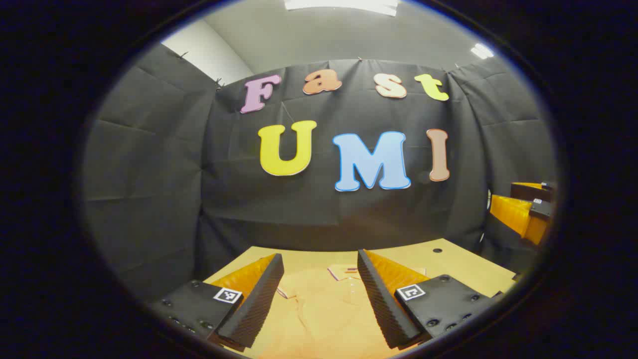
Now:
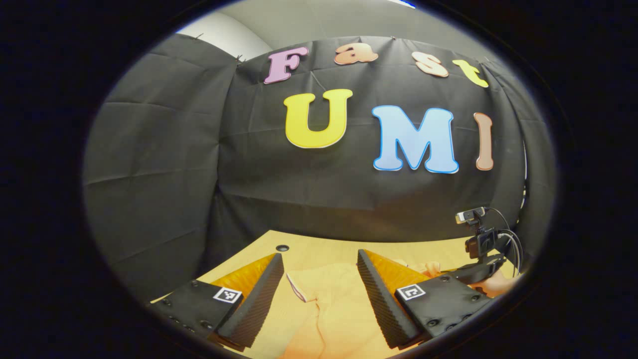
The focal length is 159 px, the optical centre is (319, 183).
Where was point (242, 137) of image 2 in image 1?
[223, 165]
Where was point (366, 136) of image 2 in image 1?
[328, 162]
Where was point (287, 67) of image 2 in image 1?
[261, 96]
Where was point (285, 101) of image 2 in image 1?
[259, 132]
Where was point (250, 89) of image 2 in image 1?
[228, 117]
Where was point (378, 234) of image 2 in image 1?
[344, 244]
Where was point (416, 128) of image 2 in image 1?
[371, 153]
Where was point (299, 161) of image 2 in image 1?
[272, 185]
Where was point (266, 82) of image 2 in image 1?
[242, 111]
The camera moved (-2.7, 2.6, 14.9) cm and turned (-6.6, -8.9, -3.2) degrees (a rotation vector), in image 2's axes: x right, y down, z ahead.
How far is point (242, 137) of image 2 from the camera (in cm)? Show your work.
Match in image 1: (223, 165)
Lens distortion: too large to triangulate
Depth ≈ 85.4 cm
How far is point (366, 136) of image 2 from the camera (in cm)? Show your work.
Match in image 1: (328, 162)
Lens distortion: too large to triangulate
Depth ≈ 68.1 cm
